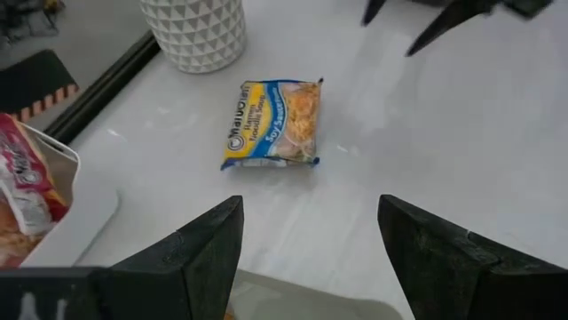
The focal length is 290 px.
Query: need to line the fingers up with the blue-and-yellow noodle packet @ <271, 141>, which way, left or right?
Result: Left
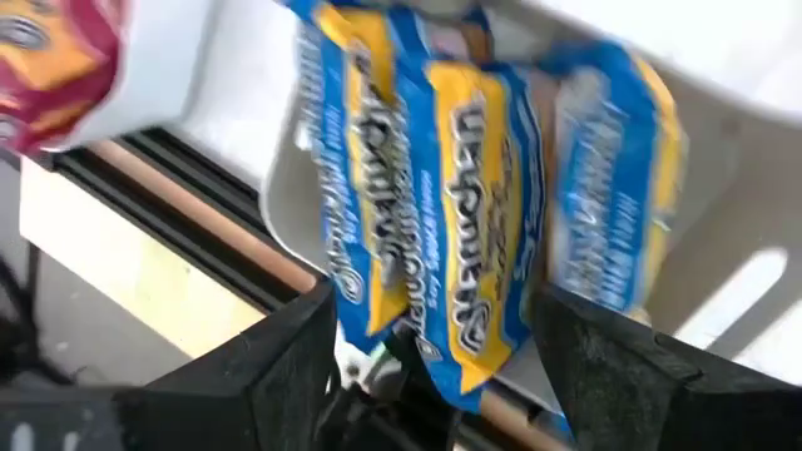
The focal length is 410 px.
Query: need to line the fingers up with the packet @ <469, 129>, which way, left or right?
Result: Right
